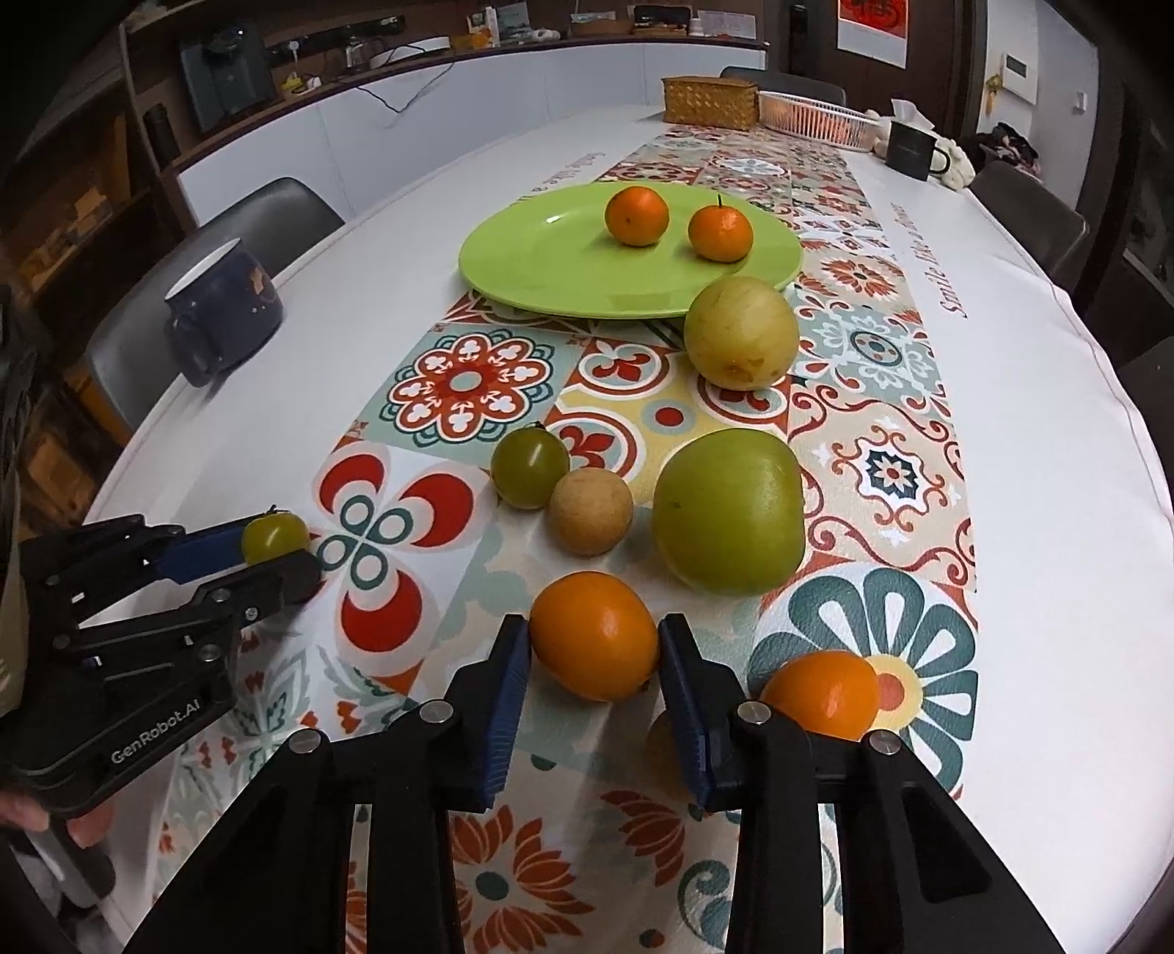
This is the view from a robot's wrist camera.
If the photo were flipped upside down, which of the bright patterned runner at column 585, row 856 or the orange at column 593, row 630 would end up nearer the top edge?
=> the bright patterned runner
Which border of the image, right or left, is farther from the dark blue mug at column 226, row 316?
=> right
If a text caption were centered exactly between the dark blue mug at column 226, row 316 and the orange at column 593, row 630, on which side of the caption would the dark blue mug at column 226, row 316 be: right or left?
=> left
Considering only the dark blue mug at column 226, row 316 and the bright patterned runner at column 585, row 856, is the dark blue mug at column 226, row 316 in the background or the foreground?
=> the background
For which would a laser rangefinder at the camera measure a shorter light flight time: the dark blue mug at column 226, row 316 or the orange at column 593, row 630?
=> the orange
